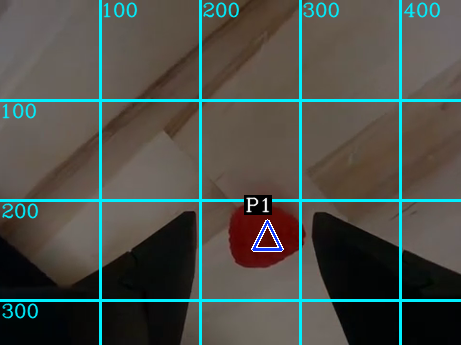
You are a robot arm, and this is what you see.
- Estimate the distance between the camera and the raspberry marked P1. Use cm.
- Somewhere near 10.5 cm.
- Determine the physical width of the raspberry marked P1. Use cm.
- Just about 2.8 cm.
